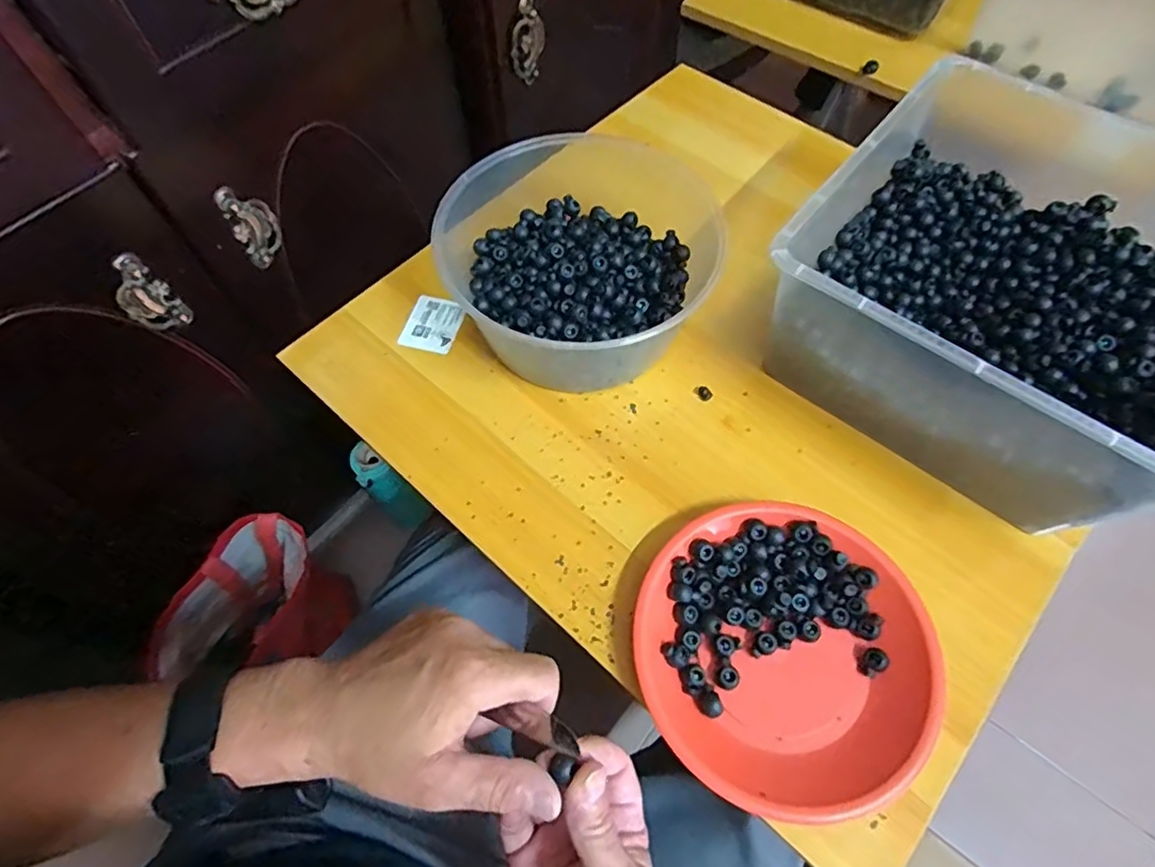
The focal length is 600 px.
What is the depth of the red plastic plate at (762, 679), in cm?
41.4
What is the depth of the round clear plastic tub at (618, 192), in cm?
54.5
